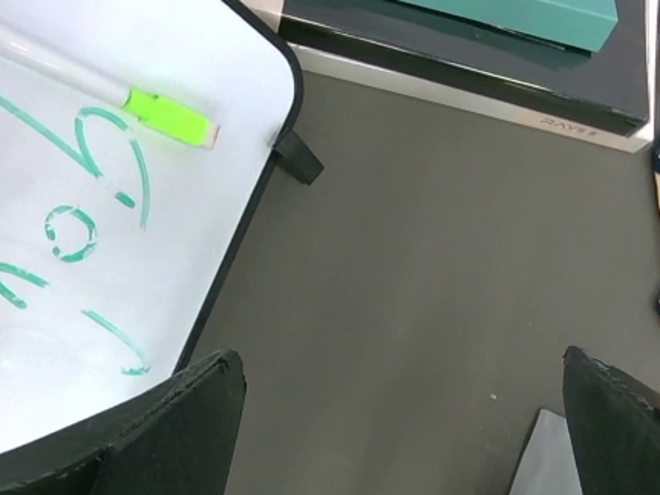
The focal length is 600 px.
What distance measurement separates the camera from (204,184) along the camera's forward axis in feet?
0.931

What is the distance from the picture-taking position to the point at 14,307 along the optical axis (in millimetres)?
243

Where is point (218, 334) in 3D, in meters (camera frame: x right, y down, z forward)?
(-0.058, 0.046, 0.321)

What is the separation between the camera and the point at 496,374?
344mm

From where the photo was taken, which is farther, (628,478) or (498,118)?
(498,118)

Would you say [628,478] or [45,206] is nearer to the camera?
[628,478]

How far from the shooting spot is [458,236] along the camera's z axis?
348 millimetres

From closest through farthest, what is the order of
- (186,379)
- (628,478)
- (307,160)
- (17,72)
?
1. (628,478)
2. (186,379)
3. (17,72)
4. (307,160)

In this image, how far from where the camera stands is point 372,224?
0.340 meters

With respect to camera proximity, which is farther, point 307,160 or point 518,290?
point 518,290

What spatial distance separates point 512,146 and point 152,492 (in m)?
0.313

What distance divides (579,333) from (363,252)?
0.146 meters

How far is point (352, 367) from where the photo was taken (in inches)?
13.02

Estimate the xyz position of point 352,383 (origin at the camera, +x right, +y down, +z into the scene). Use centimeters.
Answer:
(1.3, 7.6, 33.0)

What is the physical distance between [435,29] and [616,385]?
9.96 inches

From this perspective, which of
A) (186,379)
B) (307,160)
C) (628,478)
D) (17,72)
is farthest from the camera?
(307,160)

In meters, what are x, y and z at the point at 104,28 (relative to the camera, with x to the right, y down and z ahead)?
(-0.086, -0.084, 0.246)

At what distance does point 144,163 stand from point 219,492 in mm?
169

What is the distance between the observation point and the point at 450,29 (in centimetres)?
31.9

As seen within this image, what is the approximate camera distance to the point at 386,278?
33.8cm

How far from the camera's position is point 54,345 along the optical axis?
25.5 cm

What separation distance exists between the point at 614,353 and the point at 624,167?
0.392ft

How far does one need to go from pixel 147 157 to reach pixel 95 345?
0.083 metres
